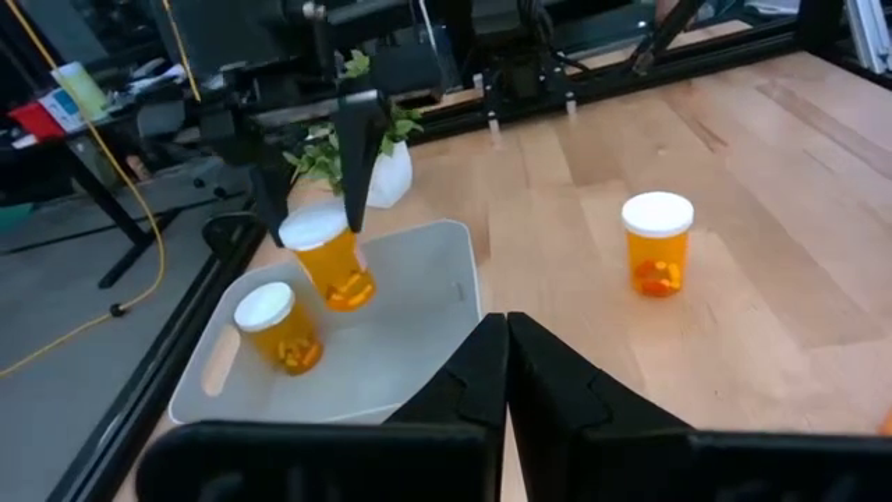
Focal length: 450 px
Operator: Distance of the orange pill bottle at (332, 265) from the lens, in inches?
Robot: 11.5 inches
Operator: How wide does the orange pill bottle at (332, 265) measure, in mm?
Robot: 37 millimetres
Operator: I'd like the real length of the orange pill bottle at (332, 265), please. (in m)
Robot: 0.076 metres
